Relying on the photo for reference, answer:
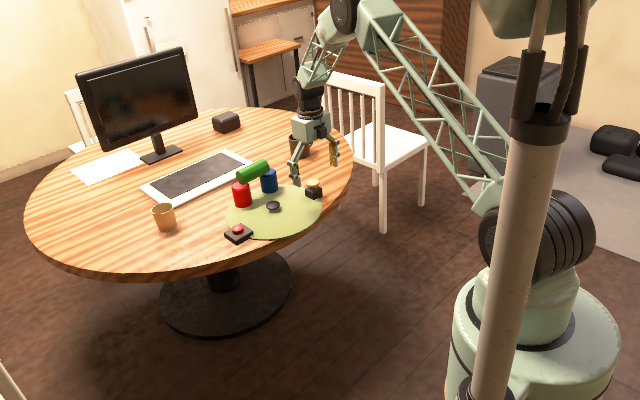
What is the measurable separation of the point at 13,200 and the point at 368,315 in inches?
112.10

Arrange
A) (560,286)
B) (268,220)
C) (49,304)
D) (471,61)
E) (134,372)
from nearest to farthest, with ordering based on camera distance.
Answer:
(560,286) < (268,220) < (134,372) < (49,304) < (471,61)

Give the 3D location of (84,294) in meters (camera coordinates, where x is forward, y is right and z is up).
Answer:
(2.527, -1.282, -0.514)

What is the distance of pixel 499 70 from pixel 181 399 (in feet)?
8.300

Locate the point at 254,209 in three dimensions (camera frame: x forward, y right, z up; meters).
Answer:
(1.731, -0.244, -0.035)

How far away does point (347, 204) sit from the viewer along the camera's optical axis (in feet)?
10.069

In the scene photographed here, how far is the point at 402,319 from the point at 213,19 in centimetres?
272.6

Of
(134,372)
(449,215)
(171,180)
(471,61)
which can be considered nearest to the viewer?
(171,180)

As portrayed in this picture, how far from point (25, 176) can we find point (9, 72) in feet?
2.683

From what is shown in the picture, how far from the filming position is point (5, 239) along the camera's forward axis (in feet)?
9.948

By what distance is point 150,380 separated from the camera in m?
2.028

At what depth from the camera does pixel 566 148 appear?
3.451 m

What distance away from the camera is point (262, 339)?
85.49 inches

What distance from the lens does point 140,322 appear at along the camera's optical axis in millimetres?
2322

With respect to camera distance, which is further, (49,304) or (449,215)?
(449,215)

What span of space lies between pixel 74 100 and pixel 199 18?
136.9 centimetres

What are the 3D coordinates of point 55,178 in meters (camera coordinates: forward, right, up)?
(2.085, -1.187, 0.097)

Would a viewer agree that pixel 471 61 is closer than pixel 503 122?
No

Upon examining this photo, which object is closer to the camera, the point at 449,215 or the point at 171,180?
the point at 171,180

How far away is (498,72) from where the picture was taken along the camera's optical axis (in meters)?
2.856

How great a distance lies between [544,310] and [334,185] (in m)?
1.141

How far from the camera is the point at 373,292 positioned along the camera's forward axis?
237.2 centimetres

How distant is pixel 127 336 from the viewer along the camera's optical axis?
2.251m
